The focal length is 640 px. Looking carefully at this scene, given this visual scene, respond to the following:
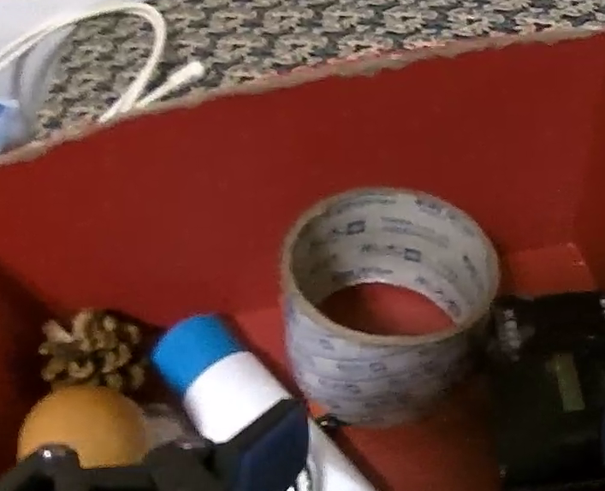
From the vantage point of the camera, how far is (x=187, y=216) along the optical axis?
26.1cm

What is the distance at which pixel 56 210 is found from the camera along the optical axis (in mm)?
249

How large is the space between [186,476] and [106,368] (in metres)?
0.19

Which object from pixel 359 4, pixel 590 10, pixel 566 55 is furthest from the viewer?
pixel 359 4

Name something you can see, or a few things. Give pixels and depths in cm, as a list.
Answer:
- tape roll (389, 313): 29.2 cm
- orange ball (81, 433): 21.1 cm
- blue cap (195, 351): 27.8 cm
- pine cone (94, 347): 26.9 cm

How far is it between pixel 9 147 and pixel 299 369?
40.8 cm

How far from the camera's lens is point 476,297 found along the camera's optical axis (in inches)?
9.61

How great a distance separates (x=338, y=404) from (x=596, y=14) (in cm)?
36.2

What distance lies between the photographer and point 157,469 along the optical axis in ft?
0.32

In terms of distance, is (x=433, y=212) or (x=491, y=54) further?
(x=433, y=212)

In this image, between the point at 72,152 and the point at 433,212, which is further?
the point at 433,212

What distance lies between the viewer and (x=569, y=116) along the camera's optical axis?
0.774ft

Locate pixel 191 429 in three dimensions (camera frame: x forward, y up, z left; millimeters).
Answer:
(269, -79, 51)

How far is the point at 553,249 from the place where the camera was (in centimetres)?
29.5

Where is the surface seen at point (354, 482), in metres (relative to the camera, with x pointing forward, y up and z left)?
(0.229, -0.089, -0.017)

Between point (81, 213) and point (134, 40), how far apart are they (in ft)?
1.07

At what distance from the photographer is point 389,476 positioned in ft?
0.80

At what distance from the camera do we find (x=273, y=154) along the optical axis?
24.1 centimetres
